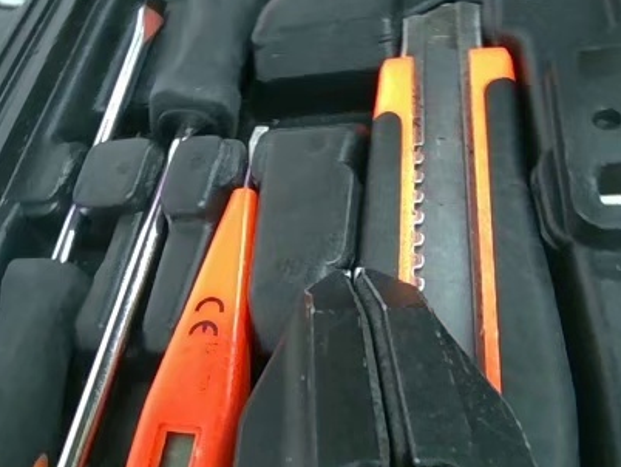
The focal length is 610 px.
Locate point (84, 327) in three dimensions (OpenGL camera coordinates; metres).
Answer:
(-0.046, -0.019, -0.123)

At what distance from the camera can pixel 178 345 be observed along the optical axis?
0.363 feet

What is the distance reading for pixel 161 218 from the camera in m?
0.131

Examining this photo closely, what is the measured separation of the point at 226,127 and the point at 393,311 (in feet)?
0.247

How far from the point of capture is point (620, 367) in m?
0.090

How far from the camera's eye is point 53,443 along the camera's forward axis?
0.113 m

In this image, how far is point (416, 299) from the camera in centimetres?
9.1

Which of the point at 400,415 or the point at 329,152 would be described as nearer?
the point at 400,415

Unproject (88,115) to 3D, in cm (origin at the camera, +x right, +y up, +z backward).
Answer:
(-5.9, 3.1, -16.2)

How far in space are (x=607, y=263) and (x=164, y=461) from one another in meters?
0.079

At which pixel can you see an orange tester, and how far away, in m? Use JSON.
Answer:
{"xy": [181, 444], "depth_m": 0.100}

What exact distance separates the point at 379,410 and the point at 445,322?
4.4 centimetres

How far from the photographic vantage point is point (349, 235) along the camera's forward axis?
0.115 m

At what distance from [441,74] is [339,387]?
0.294ft

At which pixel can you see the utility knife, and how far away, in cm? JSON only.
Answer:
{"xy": [436, 198], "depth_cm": 11.8}

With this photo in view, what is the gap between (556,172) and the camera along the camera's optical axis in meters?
0.109

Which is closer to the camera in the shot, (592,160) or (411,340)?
(411,340)

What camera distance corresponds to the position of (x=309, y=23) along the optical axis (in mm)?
146

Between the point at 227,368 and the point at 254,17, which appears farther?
the point at 254,17
